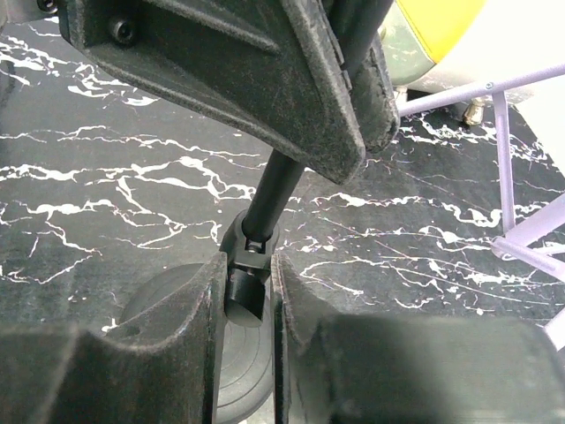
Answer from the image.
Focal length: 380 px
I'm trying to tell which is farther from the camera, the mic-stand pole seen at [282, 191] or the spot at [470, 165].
spot at [470, 165]
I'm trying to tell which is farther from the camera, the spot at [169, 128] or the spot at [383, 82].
spot at [169, 128]
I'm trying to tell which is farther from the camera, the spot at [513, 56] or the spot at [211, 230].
spot at [513, 56]
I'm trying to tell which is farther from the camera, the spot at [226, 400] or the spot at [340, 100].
spot at [226, 400]
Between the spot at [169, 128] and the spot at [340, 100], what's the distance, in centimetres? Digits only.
30.8
